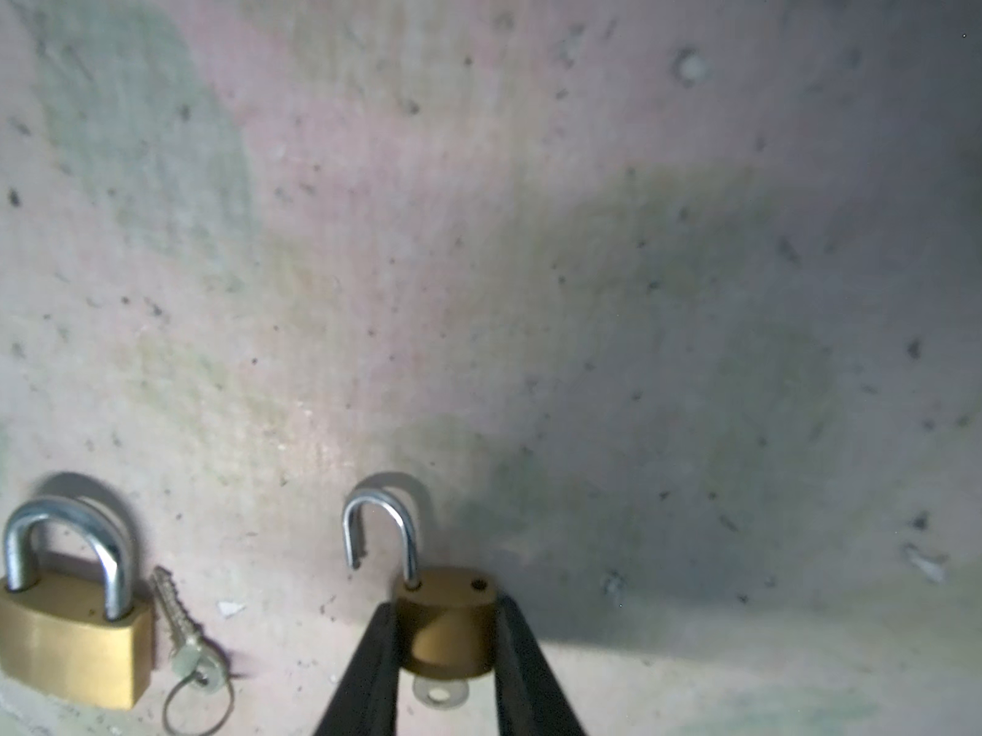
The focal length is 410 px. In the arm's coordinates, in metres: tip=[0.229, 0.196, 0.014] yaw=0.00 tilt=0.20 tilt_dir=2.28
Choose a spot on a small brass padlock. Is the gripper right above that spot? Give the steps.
Small brass padlock: at (444, 636)
Where the gripper would land: (436, 622)
Error right in the image ≈ 0.002 m
Error up in the image ≈ 0.004 m
Image right, in the arm's axes = (cos(yaw), sin(yaw)) = (cos(0.00), sin(0.00)) = (1.000, 0.000)
Image up, in the arm's axes = (-sin(yaw), cos(yaw)) = (0.000, 1.000)
Move = error right × image right + error up × image up = 0.002 × (1.000, 0.000) + 0.004 × (0.000, 1.000) = (0.002, 0.004) m
New position = tip + move = (0.229, 0.196) + (0.002, 0.004) = (0.231, 0.200) m
Distance to move = √(0.002² + 0.004²) = 0.004 m
Lined up (within 0.02 m)? 0.004 < 0.02, so yes
